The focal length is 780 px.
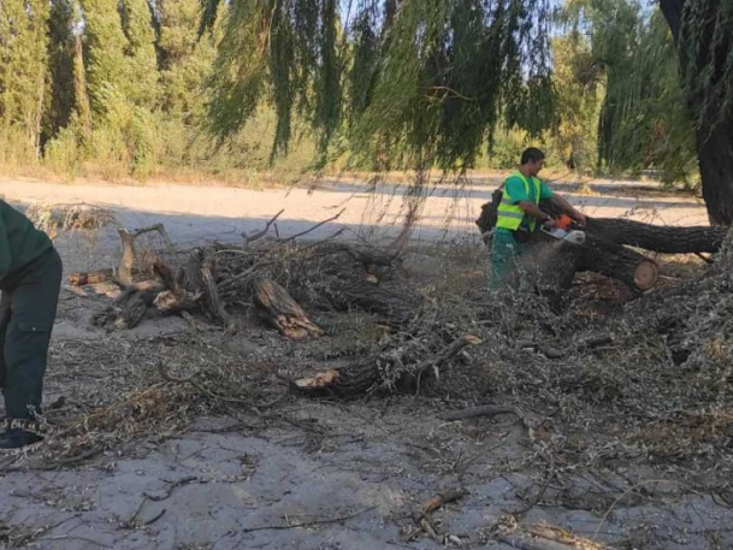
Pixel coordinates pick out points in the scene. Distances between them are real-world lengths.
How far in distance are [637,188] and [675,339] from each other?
10873 millimetres

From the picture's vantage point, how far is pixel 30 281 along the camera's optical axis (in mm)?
3971

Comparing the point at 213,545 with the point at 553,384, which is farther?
the point at 553,384

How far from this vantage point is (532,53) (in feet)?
21.7

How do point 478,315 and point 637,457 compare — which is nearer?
point 637,457

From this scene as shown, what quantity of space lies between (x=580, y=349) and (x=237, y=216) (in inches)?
419

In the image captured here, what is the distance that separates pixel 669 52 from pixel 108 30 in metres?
19.1

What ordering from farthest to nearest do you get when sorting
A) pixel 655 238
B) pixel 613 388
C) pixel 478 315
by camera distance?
pixel 655 238 → pixel 478 315 → pixel 613 388

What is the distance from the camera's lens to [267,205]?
58.2ft

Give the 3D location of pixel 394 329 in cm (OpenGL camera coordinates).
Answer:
(22, -44, -632)

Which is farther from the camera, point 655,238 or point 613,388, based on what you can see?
point 655,238

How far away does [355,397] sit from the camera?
15.3ft

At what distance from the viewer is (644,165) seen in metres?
9.95

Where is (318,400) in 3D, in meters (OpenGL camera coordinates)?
(-0.29, -0.74, -4.63)

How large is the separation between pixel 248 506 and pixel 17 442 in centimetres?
137

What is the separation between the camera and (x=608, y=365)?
4.93 m

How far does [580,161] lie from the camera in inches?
414

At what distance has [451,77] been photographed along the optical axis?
20.8ft

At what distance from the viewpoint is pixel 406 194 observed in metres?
6.54

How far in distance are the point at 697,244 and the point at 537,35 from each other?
7.32ft

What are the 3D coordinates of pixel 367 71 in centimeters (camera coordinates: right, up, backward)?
(1, 177, -678)

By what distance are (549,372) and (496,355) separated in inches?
13.3

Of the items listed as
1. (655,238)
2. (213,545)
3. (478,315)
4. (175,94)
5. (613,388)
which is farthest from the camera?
(175,94)
